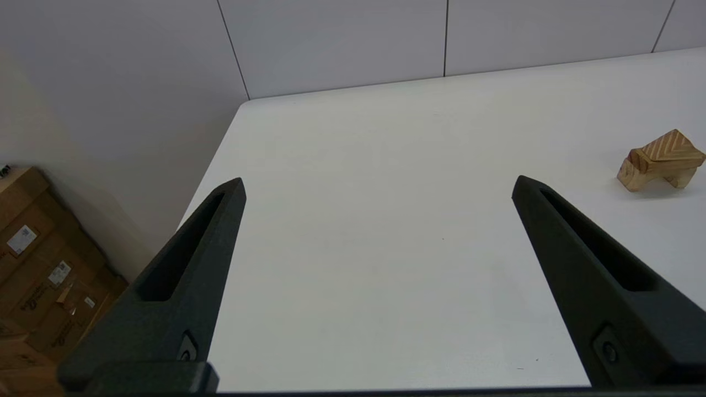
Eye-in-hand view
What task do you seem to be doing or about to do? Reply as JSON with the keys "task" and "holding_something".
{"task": "handling small wooden blocks on a table", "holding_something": false}

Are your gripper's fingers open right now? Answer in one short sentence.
Yes, your gripper's fingers are spread apart with nothing between them.

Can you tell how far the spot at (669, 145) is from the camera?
Roughly 38.3 cm from the viewpoint.

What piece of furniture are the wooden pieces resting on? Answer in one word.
Table

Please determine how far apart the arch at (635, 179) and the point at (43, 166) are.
Looks like 122.0 cm.

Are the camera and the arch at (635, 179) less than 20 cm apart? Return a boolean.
false

